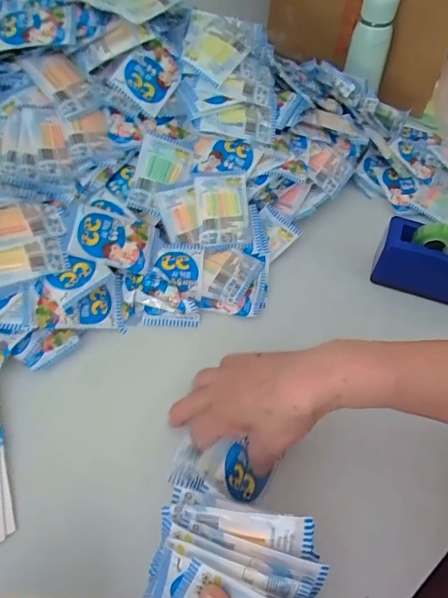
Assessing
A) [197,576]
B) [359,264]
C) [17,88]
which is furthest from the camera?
[359,264]

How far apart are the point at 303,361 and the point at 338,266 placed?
30.2 cm

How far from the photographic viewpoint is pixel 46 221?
1.578 feet

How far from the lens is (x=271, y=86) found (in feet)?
1.888

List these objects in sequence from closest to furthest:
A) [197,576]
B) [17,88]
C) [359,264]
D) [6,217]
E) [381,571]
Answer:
1. [197,576]
2. [381,571]
3. [6,217]
4. [17,88]
5. [359,264]

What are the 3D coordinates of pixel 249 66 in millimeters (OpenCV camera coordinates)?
(33, -301, 560)

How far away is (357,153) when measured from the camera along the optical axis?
2.093ft

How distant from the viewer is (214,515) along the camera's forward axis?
294 mm

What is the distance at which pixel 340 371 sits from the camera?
316 mm

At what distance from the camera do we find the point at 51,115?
0.519 meters

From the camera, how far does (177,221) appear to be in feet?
1.777

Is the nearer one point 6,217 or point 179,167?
point 6,217

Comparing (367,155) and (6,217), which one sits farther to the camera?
(367,155)

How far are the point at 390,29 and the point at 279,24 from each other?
1.021ft

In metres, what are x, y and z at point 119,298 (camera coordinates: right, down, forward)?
(-0.119, 0.000, 0.496)

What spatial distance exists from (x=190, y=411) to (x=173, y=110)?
1.277 feet

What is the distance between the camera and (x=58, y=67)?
1.744 ft

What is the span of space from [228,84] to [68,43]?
0.193 m

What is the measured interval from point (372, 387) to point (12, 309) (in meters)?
0.364

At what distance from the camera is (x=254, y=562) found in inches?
10.90

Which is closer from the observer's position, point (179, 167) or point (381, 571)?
point (381, 571)

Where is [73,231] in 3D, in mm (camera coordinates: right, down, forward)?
(-168, -75, 482)

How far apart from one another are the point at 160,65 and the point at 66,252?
10.54 inches
